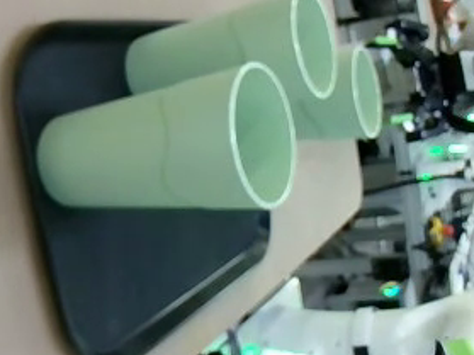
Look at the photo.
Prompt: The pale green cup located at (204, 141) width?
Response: About 7 centimetres, judging by the image.

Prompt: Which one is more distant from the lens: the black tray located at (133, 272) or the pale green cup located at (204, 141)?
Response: The black tray, it's more distant.

